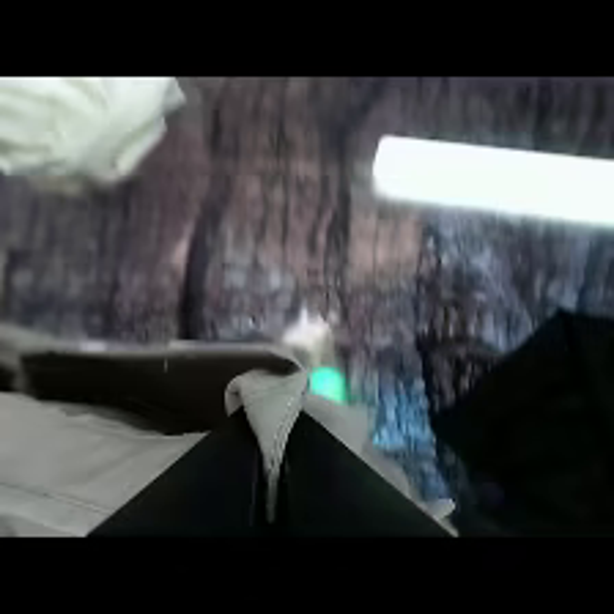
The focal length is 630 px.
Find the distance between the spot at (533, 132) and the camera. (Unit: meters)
0.554
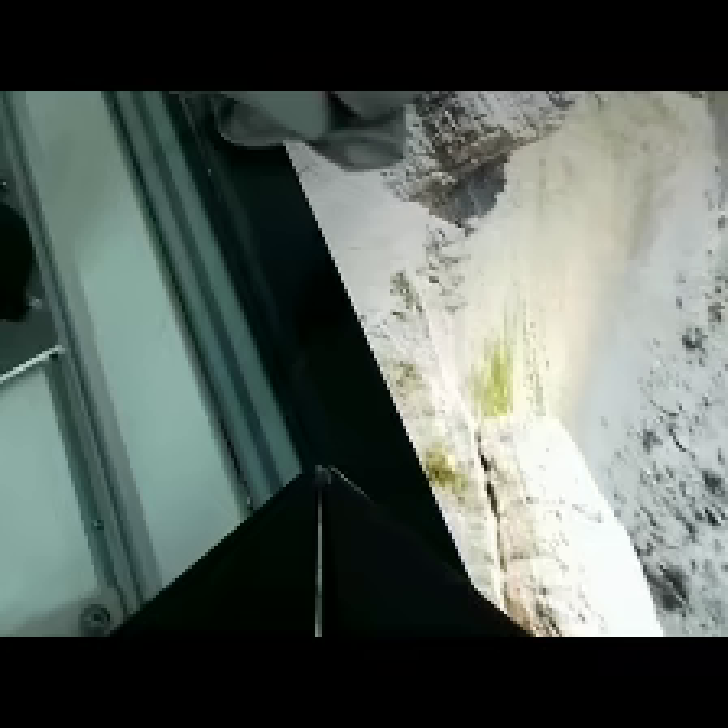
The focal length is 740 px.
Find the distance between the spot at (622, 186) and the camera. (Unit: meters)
0.416
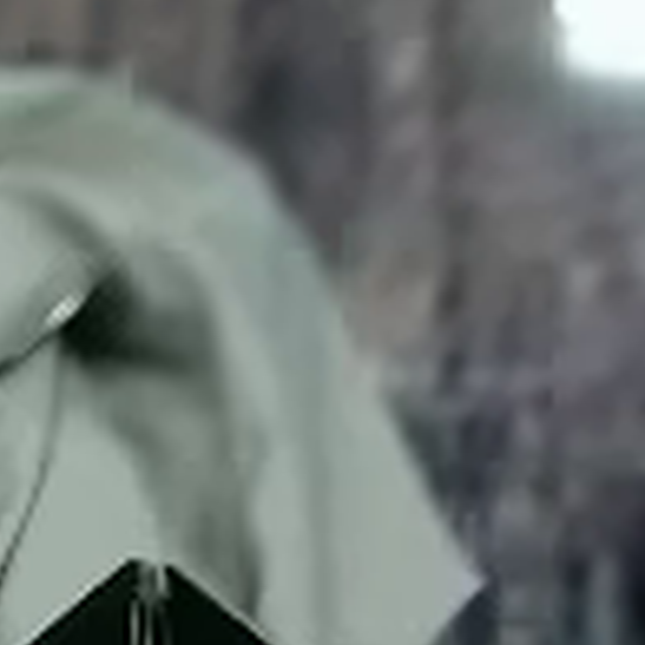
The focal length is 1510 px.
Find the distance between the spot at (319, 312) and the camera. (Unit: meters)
0.430
